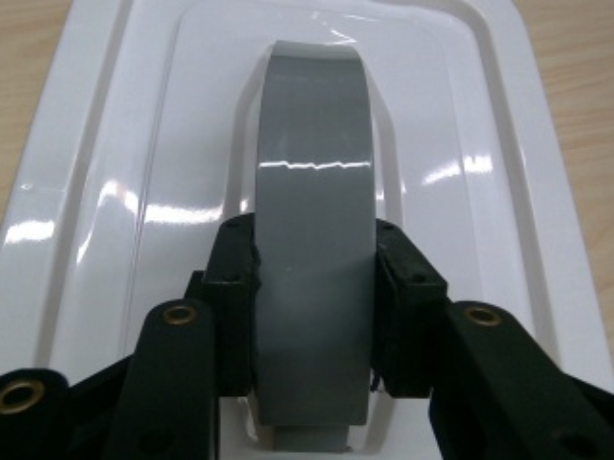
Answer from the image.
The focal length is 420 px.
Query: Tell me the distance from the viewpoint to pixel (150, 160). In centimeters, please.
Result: 15.7 cm.
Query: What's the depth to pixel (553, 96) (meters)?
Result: 0.198 m.
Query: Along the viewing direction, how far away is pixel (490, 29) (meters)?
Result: 0.207 m.
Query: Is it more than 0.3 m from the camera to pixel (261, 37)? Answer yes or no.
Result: No.
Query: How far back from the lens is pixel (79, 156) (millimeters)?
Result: 153 mm.
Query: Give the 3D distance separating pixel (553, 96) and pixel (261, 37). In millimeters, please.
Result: 135 mm.
